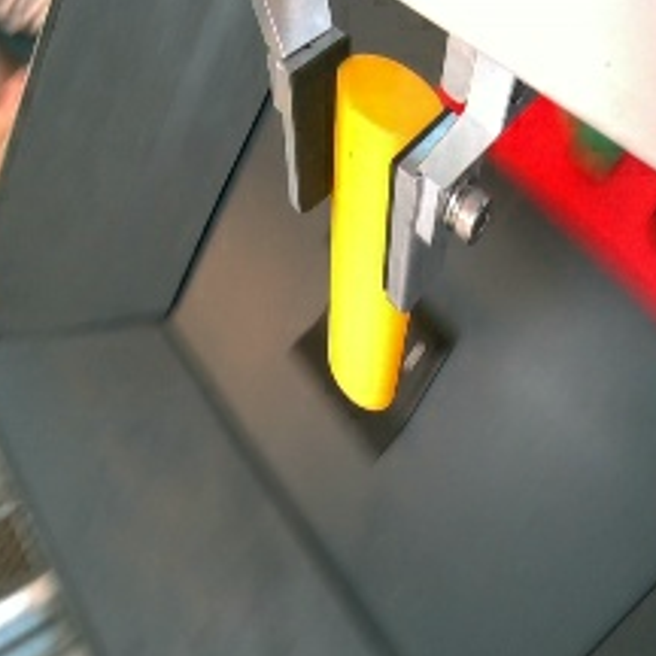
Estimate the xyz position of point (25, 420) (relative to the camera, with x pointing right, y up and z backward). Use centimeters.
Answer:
(-34.1, -7.8, -54.1)

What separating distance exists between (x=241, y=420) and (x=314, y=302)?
0.464ft

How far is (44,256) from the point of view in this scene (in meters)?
0.554

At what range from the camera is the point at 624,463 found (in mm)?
367

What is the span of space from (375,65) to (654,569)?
15.11 inches

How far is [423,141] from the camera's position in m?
0.110

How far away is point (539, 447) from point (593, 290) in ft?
0.354

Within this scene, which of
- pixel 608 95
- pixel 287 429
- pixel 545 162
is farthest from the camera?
pixel 287 429

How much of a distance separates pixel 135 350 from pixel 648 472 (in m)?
0.537

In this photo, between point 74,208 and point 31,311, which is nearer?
point 74,208

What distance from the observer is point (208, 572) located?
48.5 centimetres

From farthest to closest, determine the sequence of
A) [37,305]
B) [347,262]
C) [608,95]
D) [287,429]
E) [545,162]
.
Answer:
[37,305] → [287,429] → [545,162] → [347,262] → [608,95]

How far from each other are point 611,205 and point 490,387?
0.488ft

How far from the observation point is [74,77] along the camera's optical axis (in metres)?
0.487

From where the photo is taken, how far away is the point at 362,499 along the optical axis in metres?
0.478

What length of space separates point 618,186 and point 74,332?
587mm

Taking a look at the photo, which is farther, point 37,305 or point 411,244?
point 37,305

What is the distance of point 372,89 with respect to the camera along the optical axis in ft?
0.418

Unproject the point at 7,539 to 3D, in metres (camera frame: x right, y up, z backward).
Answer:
(-0.679, -0.336, -1.017)

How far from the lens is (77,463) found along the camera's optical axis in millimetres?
525

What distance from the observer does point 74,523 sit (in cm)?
49.9

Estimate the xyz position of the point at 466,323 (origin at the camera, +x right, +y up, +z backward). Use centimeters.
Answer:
(12.5, 0.3, -42.5)

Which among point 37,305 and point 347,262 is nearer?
point 347,262
